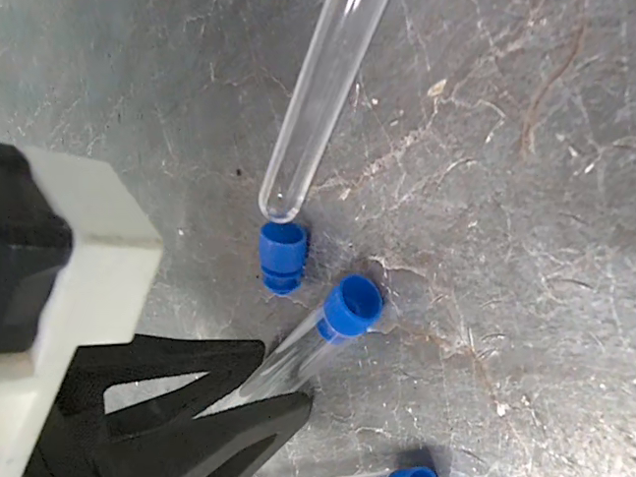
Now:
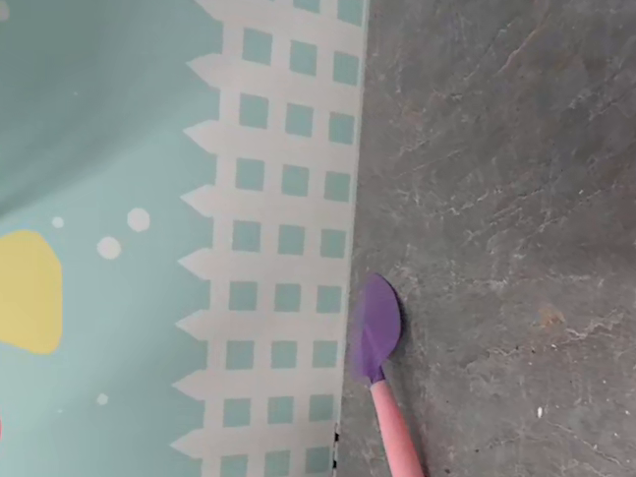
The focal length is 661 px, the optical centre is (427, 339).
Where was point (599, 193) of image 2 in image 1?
[122, 100]
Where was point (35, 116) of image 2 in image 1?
out of view
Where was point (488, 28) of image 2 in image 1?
out of view
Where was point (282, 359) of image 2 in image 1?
out of view
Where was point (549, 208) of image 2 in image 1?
[89, 123]
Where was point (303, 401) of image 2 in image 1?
out of view
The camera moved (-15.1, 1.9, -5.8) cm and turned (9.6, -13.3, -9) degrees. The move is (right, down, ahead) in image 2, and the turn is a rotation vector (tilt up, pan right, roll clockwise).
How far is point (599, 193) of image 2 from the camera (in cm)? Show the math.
In image 1: (122, 100)
Lens distortion: small, but non-square pixels can throw off triangulation
Depth ≈ 38.9 cm
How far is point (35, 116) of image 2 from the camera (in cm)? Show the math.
In image 1: out of view, so can't triangulate
Depth ≈ 58.6 cm
